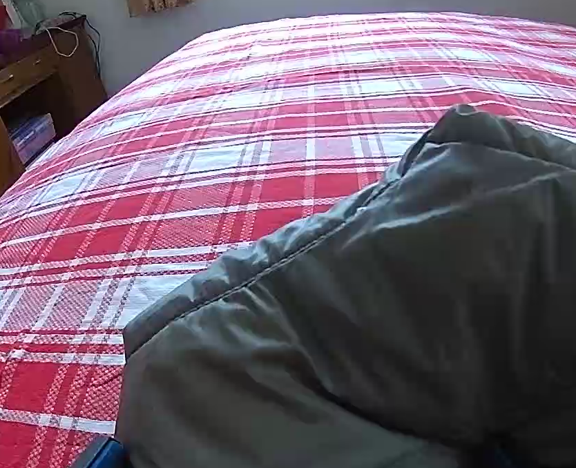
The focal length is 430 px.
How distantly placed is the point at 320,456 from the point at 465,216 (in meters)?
0.073

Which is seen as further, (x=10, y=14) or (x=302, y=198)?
(x=10, y=14)

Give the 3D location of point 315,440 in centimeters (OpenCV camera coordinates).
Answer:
(0.7, 5.3, 10.0)

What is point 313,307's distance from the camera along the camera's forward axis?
110 mm

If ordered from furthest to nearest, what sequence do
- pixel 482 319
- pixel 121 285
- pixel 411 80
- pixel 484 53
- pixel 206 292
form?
pixel 484 53, pixel 411 80, pixel 121 285, pixel 206 292, pixel 482 319

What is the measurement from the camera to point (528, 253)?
0.097m

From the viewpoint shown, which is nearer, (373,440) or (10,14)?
(373,440)

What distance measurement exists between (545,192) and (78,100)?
212.9cm

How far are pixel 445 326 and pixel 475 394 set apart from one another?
2.1cm

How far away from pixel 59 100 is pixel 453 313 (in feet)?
6.848

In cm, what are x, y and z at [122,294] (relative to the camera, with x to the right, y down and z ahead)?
(-9.7, 3.3, 23.4)

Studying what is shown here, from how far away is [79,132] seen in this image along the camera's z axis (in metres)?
0.569

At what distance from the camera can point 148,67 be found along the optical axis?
2008mm

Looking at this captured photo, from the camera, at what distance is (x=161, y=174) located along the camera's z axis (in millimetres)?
352

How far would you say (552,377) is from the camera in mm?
95

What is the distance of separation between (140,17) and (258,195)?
2.021 m

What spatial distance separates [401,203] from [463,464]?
7.6cm

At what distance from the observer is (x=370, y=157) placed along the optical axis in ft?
1.060

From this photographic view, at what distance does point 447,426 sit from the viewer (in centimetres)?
10.1

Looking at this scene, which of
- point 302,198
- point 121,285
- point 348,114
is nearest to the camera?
point 121,285

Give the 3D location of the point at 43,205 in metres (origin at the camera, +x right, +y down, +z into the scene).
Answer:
(-0.236, -0.038, 0.365)

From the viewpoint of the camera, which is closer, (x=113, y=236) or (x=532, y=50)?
(x=113, y=236)

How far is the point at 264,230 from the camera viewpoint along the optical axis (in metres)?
0.261
